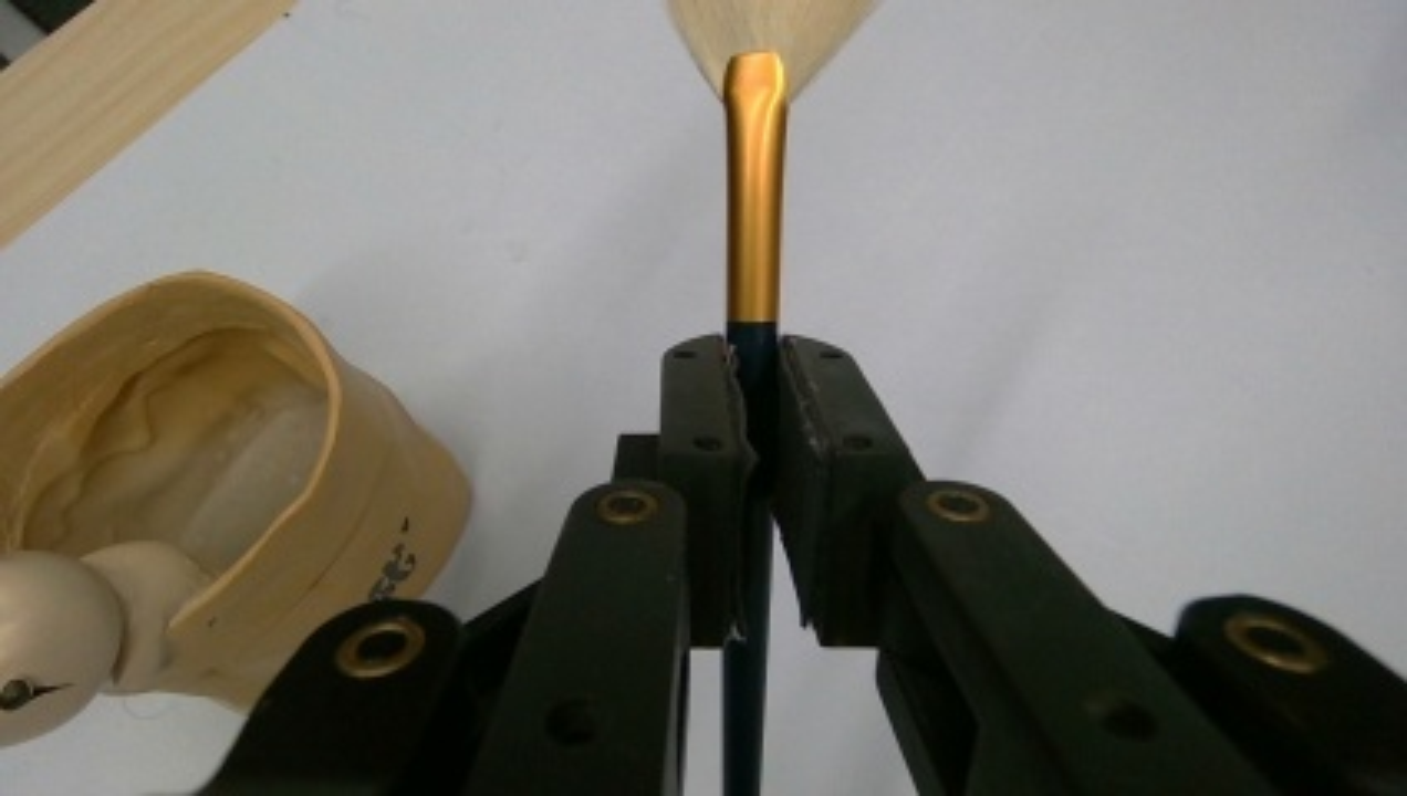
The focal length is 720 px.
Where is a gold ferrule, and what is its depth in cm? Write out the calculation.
Location: (754, 81)
Endpoints: (754, 54), (754, 320)
Apparent size = 320 - 54 = 266 px
Physical size: about 3.4 cm
Distance from the camera = focal length * physical size / apparent size = 720 * 3.4 / 266 = 9.2 cm
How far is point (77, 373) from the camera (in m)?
0.143
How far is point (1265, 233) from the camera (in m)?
0.222
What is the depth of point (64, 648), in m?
0.103
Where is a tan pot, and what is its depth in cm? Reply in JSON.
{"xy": [204, 439], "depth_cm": 18.2}
